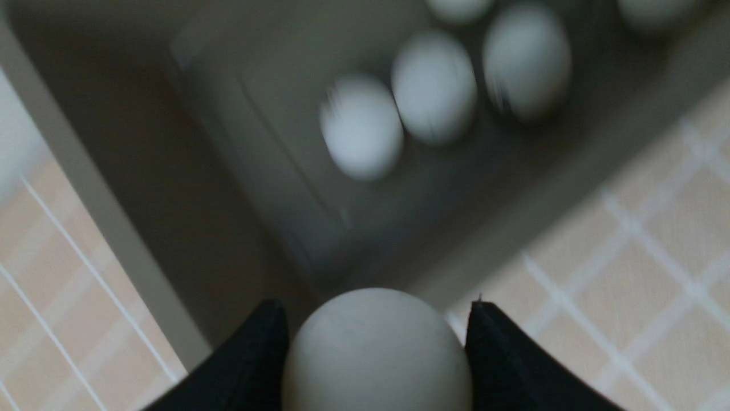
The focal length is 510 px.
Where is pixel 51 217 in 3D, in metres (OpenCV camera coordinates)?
(-0.192, 0.004, 0.315)

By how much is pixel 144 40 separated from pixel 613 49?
24.3cm

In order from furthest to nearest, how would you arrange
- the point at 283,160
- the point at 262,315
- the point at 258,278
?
the point at 283,160 → the point at 258,278 → the point at 262,315

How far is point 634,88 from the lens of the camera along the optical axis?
24.5cm

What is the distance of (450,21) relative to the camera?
0.26 m

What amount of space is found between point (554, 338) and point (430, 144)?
0.11 meters

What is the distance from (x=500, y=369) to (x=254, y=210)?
0.680ft

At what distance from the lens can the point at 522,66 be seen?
229mm

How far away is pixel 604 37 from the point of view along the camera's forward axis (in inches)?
9.78

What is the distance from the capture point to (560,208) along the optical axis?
16.8 cm

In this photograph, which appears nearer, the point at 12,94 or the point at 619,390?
the point at 619,390

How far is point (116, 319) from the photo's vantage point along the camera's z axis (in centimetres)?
30.3

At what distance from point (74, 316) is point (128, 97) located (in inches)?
5.67

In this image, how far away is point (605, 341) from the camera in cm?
24.7

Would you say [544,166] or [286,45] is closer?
[544,166]

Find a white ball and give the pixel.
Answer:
[376,348]

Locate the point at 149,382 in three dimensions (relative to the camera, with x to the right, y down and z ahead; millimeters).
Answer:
(-125, 97, 296)

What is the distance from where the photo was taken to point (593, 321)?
24.8 centimetres
